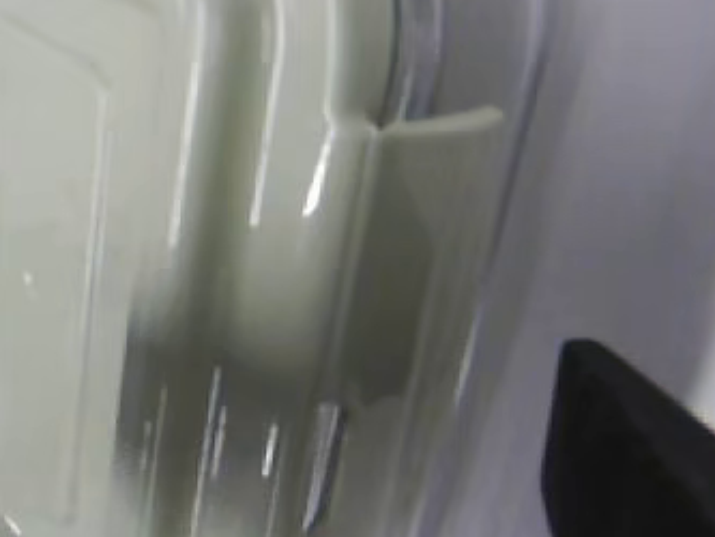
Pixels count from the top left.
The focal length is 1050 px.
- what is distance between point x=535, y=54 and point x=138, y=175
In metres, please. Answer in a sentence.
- The distance is about 0.055m.
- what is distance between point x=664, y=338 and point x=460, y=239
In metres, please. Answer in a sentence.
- The distance is about 0.039m.
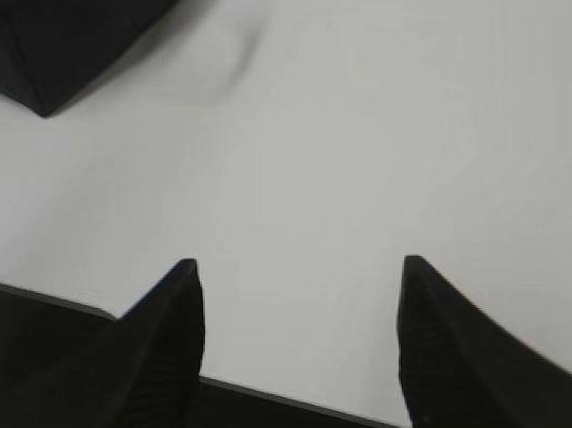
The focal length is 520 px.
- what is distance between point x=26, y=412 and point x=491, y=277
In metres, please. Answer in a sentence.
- The distance is about 0.349m.
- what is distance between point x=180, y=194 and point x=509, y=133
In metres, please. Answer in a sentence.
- The distance is about 0.278m.
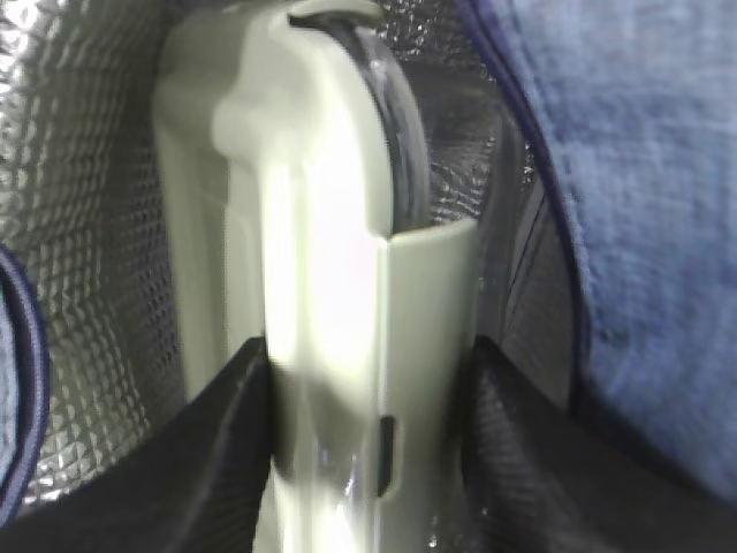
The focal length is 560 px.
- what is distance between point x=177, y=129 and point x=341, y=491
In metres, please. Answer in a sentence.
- The distance is about 0.085m.
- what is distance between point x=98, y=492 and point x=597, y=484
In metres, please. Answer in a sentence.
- The distance is about 0.060m.
